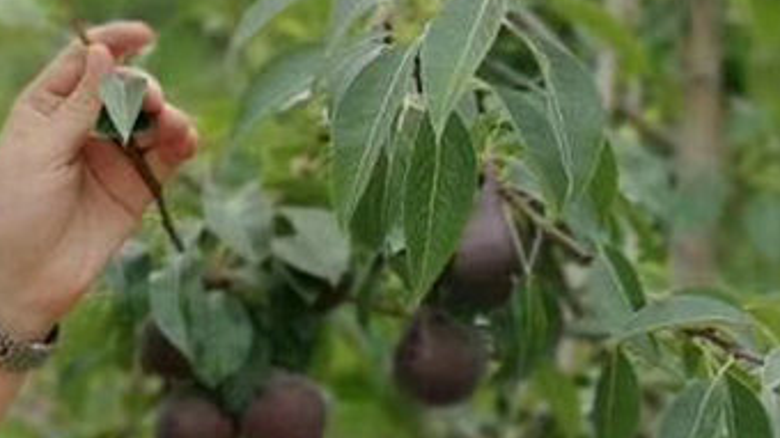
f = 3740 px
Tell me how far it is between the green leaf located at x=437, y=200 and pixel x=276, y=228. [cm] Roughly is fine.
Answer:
34 cm
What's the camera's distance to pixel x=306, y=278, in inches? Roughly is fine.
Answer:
75 in
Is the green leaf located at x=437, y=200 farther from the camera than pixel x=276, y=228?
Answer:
no
